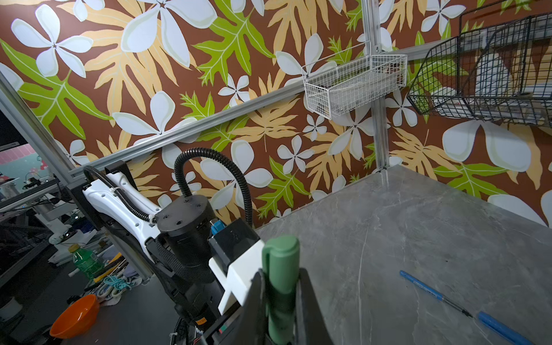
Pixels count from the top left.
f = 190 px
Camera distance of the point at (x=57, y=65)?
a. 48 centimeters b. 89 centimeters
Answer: a
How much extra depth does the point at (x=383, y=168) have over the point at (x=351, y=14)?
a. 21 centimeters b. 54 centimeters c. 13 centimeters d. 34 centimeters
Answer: a
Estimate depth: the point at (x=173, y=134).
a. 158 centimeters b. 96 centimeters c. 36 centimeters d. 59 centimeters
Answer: d
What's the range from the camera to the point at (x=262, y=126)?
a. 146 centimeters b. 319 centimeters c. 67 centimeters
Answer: c
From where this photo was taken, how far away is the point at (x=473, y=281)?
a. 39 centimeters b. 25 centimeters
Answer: a
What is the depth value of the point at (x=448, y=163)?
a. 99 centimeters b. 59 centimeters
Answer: b
